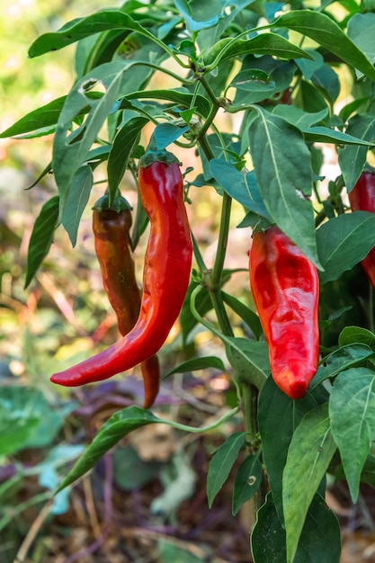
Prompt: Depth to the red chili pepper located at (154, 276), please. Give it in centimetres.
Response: It's about 58.1 centimetres away.

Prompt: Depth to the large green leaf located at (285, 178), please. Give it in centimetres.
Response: It's about 49.0 centimetres away.

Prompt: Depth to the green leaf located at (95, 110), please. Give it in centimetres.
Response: It's about 47.1 centimetres away.

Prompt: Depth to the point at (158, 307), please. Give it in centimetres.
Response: It's about 58.2 centimetres away.

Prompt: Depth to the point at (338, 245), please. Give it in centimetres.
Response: It's about 60.2 centimetres away.

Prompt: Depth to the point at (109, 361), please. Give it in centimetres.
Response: It's about 57.8 centimetres away.

